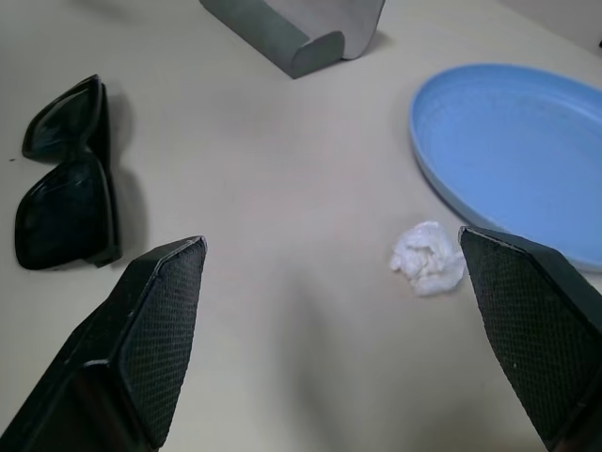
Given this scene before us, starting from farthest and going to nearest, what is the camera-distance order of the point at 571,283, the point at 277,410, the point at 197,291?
the point at 277,410 > the point at 197,291 > the point at 571,283

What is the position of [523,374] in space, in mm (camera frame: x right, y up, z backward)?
(45, -30, -73)

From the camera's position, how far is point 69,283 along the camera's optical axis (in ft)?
0.586

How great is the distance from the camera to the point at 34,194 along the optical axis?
0.625 ft

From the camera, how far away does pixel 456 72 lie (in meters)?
0.300

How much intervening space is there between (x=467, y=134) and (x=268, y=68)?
17.0 cm

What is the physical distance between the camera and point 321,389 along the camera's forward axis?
0.159m

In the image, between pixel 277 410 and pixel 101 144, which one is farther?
pixel 101 144

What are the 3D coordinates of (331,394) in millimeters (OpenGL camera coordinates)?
(14, -72, -158)

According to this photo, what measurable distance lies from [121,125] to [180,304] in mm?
214

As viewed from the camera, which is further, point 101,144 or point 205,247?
point 101,144

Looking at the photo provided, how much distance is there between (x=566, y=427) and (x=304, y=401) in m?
0.109

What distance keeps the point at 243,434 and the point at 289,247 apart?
93 mm

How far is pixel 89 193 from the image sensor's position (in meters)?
0.186

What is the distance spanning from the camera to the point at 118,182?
0.221 meters

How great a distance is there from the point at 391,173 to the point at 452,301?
95mm

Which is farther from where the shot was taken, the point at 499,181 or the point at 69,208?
the point at 499,181

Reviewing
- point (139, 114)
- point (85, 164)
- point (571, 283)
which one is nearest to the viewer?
point (571, 283)

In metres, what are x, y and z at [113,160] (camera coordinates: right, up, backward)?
(-0.117, 0.041, -0.232)

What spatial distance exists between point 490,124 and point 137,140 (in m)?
0.263

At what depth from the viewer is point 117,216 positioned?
19.9 cm

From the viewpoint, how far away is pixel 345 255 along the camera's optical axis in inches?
7.99

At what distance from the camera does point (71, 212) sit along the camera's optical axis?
0.183 m
